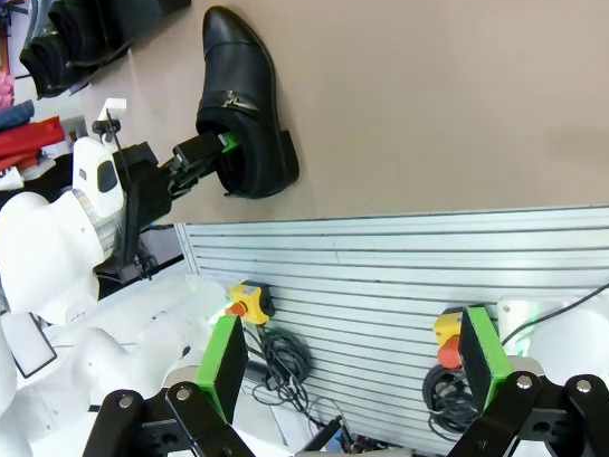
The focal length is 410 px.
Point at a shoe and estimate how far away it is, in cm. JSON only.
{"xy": [238, 105], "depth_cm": 46.6}
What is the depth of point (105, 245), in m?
0.38
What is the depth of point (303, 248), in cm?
78.7
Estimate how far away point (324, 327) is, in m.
0.83
